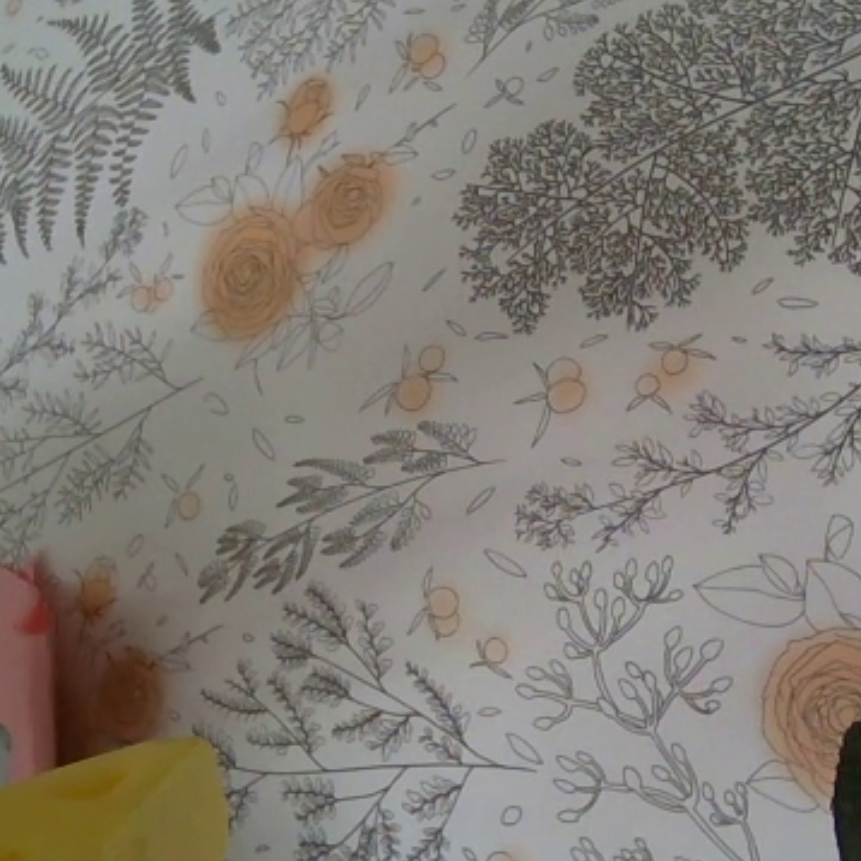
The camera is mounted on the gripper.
**does the gripper need to shift right to line up with the table cover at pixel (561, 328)
Answer yes or no.**
Yes

**Moving forward 30 centimetres along where it's aimed, does the hand stay short of the table cover? Answer yes or no.**
No

